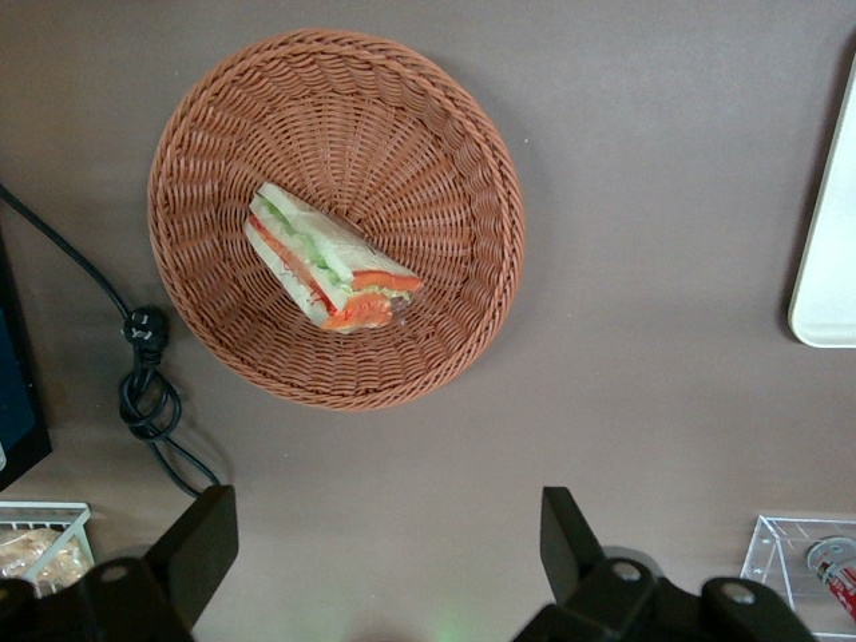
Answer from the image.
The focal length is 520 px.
width of the reddish-brown wicker basket in scene:
28.8 cm
distance camera to the cream tray:
43.0 cm
